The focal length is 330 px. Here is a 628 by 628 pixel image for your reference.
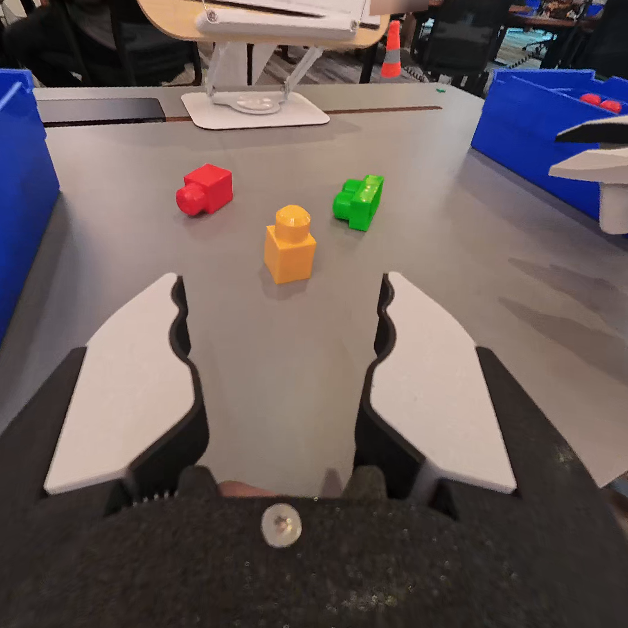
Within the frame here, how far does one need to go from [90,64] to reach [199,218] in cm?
151.1

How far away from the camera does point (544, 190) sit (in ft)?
1.513

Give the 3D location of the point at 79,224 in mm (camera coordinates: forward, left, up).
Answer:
(285, 220, 84)

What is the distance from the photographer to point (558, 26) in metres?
2.707

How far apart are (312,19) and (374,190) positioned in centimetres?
26.4

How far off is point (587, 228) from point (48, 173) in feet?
1.893

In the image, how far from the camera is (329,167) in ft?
1.411

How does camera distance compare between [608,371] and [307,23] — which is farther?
[307,23]

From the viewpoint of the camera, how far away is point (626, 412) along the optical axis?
241 millimetres

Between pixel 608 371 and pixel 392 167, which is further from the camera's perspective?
pixel 392 167

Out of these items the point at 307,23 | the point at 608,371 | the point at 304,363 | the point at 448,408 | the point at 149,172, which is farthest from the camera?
the point at 307,23

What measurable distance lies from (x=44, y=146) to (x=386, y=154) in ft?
1.365

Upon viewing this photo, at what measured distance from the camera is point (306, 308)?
0.259 meters

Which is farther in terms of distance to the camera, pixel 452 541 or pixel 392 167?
pixel 392 167

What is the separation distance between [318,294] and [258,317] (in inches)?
2.16

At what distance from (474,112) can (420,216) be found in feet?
1.543

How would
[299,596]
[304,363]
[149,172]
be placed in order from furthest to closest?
[149,172]
[304,363]
[299,596]

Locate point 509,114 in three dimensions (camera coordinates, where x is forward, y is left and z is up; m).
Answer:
(0.467, -0.267, 0.278)

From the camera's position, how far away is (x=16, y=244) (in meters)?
0.217

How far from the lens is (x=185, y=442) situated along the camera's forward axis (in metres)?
0.069

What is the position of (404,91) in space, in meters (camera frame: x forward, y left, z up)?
(0.719, -0.196, 0.493)

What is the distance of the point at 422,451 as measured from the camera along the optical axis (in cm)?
6.7

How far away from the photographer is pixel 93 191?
0.321 m
